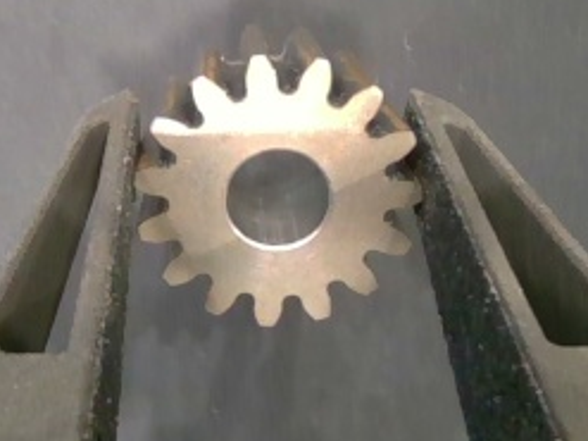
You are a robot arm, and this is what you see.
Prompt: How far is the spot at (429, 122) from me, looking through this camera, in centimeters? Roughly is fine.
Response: 11

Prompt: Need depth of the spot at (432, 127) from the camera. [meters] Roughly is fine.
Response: 0.11

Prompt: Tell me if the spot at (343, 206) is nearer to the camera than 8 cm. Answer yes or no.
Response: No

